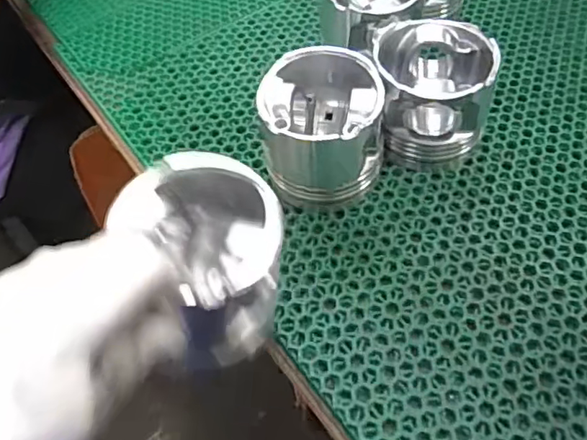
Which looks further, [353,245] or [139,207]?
[353,245]

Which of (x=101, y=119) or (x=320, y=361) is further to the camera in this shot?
(x=101, y=119)

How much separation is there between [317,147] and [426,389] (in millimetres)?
174

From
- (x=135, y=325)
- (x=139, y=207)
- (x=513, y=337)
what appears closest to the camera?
(x=135, y=325)

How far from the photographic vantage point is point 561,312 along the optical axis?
38.9cm

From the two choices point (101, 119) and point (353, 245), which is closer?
point (353, 245)

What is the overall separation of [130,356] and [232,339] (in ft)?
0.211

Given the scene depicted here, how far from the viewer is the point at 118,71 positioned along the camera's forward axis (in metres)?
0.560

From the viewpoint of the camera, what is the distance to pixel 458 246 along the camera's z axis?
1.389 ft

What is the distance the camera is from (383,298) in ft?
1.338

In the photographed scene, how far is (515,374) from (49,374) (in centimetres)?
27.0

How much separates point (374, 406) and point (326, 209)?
0.148m

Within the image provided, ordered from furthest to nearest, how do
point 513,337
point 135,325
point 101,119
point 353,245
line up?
point 101,119 > point 353,245 > point 513,337 > point 135,325

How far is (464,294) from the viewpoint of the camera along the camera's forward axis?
40.3 cm

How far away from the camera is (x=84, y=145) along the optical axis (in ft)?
2.530

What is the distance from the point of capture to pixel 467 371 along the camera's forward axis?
1.235 ft

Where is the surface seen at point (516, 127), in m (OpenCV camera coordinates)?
(0.195, -0.081, 0.479)

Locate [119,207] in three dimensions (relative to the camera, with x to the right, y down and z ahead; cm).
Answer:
(-9.7, -0.9, 32.9)

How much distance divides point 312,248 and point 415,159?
116 mm

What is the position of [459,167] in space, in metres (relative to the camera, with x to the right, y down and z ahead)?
(0.137, -0.044, 0.460)

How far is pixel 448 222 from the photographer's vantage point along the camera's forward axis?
0.434 m

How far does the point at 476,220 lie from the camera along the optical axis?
0.433 m

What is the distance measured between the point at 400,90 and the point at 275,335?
0.630 feet
